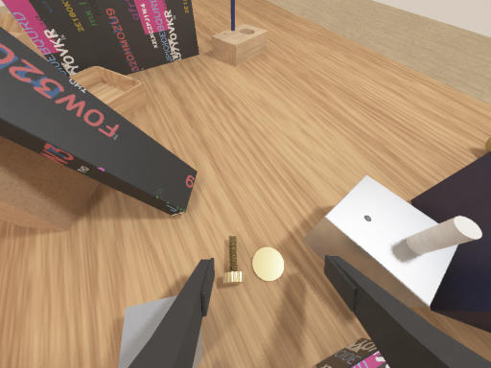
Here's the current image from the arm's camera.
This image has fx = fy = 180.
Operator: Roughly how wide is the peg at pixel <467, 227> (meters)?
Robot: 0.010
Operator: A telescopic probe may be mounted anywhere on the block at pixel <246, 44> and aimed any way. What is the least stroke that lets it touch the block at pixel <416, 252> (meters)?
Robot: 0.283
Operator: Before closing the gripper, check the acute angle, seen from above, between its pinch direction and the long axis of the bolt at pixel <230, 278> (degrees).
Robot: 88
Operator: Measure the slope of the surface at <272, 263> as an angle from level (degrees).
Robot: 0
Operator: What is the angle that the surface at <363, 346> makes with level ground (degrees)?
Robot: 90
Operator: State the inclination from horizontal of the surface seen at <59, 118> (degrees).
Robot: 53
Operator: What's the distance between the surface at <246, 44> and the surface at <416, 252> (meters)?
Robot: 0.354
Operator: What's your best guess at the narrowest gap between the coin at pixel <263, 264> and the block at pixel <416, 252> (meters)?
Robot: 0.023
